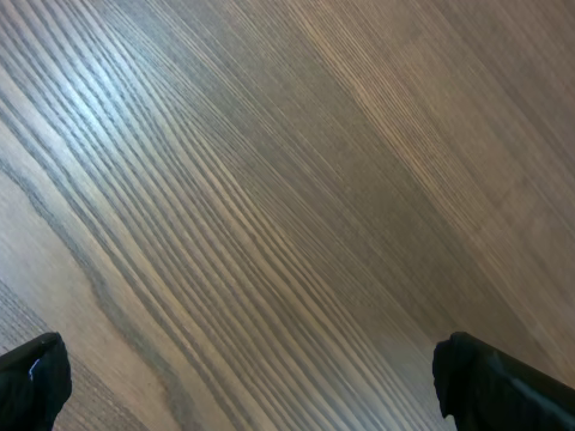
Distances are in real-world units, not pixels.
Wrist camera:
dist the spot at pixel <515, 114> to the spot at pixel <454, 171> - 9.9 centimetres
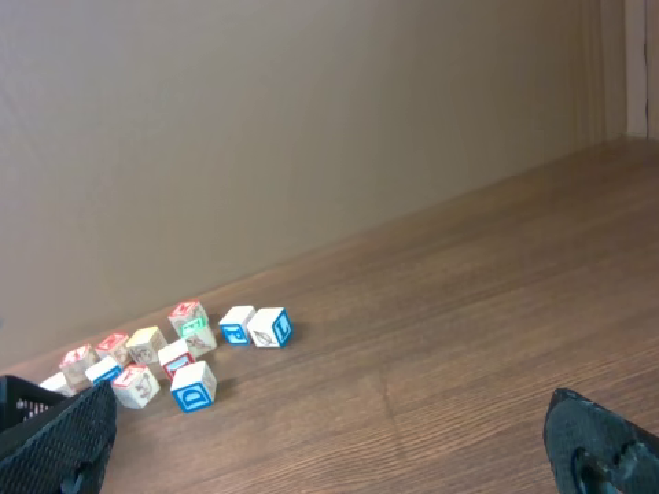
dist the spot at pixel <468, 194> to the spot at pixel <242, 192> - 32.4 centimetres
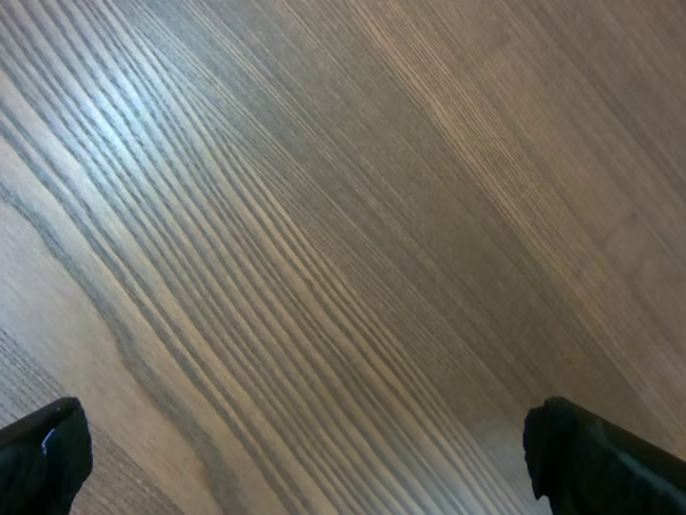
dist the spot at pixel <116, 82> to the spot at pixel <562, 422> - 26.4 centimetres
